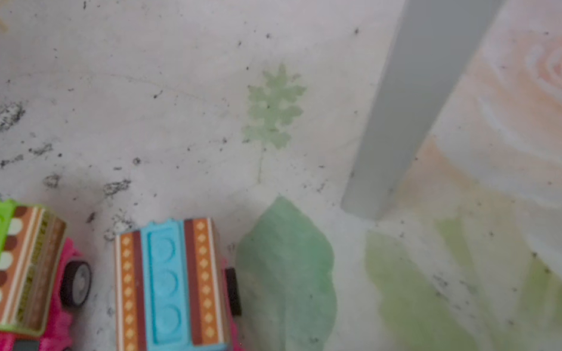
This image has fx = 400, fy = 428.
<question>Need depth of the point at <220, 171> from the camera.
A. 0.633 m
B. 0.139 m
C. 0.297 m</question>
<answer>B</answer>
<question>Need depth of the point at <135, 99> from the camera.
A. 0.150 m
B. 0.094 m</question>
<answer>A</answer>
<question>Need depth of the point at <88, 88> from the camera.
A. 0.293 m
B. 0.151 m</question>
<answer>B</answer>
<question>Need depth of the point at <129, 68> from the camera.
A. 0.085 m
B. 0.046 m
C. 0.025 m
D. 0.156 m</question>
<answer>D</answer>
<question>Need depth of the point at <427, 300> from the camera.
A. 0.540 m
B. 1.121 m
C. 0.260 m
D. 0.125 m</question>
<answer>D</answer>
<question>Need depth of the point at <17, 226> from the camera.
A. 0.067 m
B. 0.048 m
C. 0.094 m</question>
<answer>C</answer>
